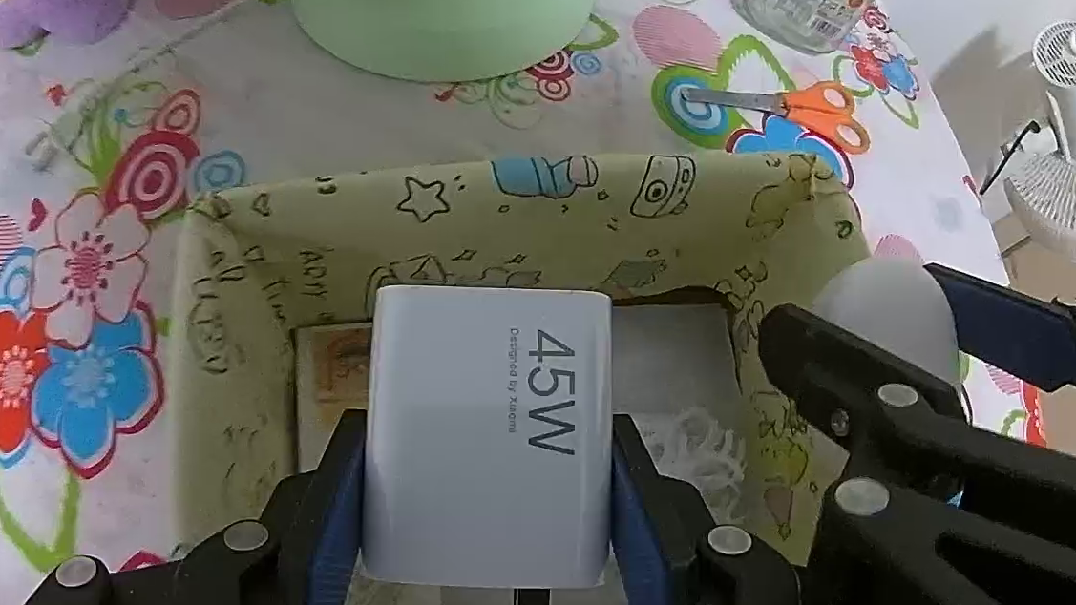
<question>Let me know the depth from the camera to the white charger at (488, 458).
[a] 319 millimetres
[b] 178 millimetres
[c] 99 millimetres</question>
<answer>c</answer>
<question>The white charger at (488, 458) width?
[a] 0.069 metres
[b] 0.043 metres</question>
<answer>b</answer>
